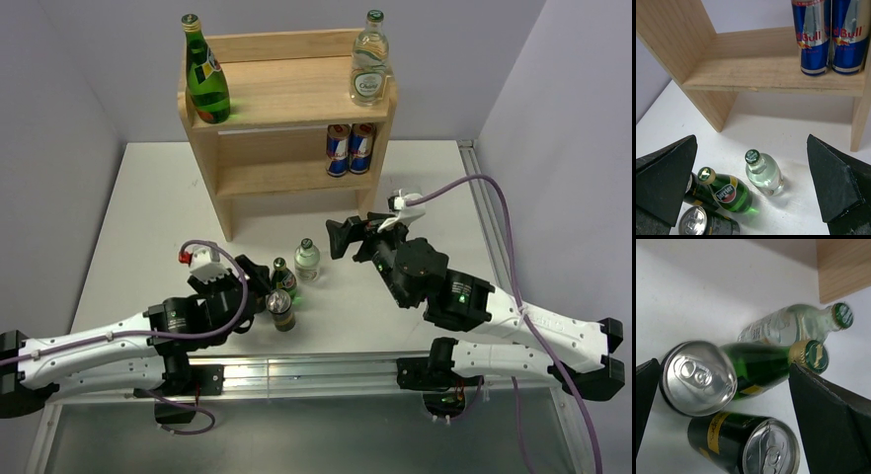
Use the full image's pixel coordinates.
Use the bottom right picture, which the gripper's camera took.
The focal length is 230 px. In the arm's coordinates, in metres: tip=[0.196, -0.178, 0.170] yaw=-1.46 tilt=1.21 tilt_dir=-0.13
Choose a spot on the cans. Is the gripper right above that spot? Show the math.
Cans: at (699, 378)
Going straight down, the gripper lands at: (710, 370)
Gap right in the picture: about -0.009 m
Gap up in the picture: about -0.007 m
Picture right, in the arm's axes = (cos(yaw), sin(yaw)) = (cos(-1.46), sin(-1.46)) = (0.111, -0.994)
Picture up, in the arm's axes = (-sin(yaw), cos(yaw)) = (0.994, 0.111)
Move = gap right * picture right + gap up * picture up = -0.009 * (0.111, -0.994) + (-0.007) * (0.994, 0.111) = (-0.008, 0.008) m
Target = tip + move = (0.196, -0.178) + (-0.008, 0.008) = (0.188, -0.170) m
Length of the move = sqrt((-0.008)^2 + 0.008^2) = 0.011 m
Lined up (within 0.02 m)? 0.011 < 0.02, so yes
